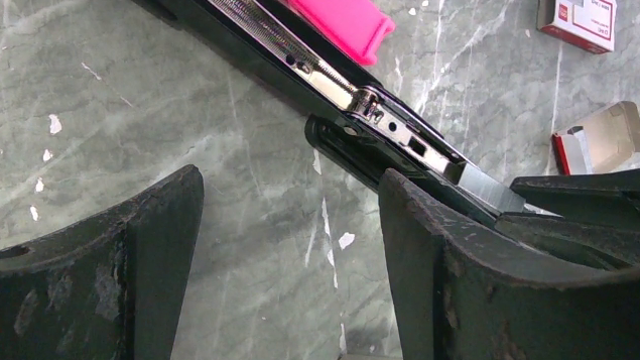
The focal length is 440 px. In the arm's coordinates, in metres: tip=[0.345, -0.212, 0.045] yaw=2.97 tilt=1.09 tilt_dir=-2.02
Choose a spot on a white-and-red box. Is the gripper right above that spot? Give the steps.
White-and-red box: pixel (577, 12)
Spot straight below the gripper: (251, 177)
Offset right in the picture ≈ 0.212 m
Offset up in the picture ≈ 0.109 m
Picture right, in the arm's axes = (cos(yaw), sin(yaw)) = (cos(2.97), sin(2.97)) = (-0.985, 0.171)
Picture up, in the arm's axes = (-sin(yaw), cos(yaw)) = (-0.171, -0.985)
Move = offset right · picture right + offset up · picture up = 0.212 · (-0.985, 0.171) + 0.109 · (-0.171, -0.985) = (-0.227, -0.071) m
Goal = tip + move = (0.345, -0.212) + (-0.227, -0.071) = (0.118, -0.283) m
Length of the move = √((-0.227)² + (-0.071)²) = 0.238 m
Lined up (within 0.02 m)? 0.238 ≥ 0.02, so no
